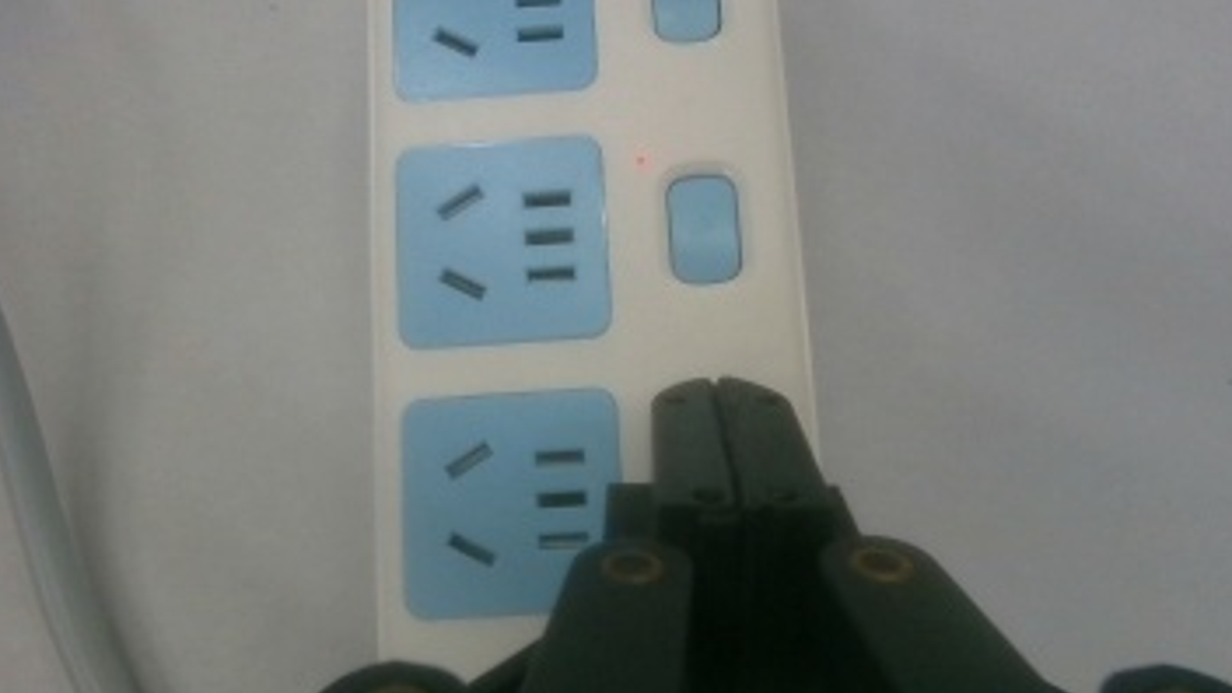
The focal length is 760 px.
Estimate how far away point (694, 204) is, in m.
0.123
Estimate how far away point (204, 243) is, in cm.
15.4
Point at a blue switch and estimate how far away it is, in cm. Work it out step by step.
Pixel: (701, 194)
Edges: (705, 176), (705, 281)
Apparent size = 281 - 176 = 105 px
Physical size ≈ 1.7 cm
Depth = focal length * physical size / apparent size = 760 * 1.7 / 105 = 12.3 cm
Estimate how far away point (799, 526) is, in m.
0.077
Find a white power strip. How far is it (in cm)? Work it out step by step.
Pixel: (589, 253)
Edges: (376, 324), (803, 317)
Apparent size = sqrt((803 - 376)^2 + (324 - 317)^2) = 427 px
Physical size ≈ 6.8 cm
Depth = focal length * physical size / apparent size = 760 * 6.8 / 427 = 12.1 cm
